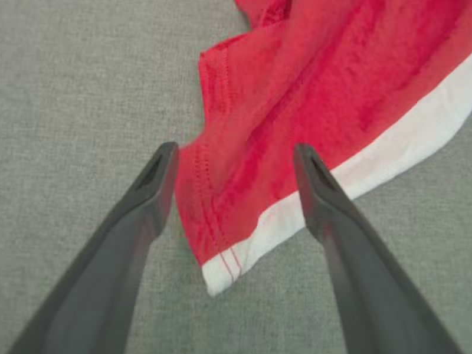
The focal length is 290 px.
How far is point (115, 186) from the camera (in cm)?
15.4
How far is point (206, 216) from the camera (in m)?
0.145
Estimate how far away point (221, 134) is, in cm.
15.7
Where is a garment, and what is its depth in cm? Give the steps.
Location: (353, 75)
Endpoints: (201, 85), (452, 136)
Size in pixels = √((452 - 201)² + (136 - 85)²) = 256 px
Real size ≈ 15.7 cm
Depth = focal length · real size / size in pixels = 290 · 15.7 / 256 = 17.8 cm
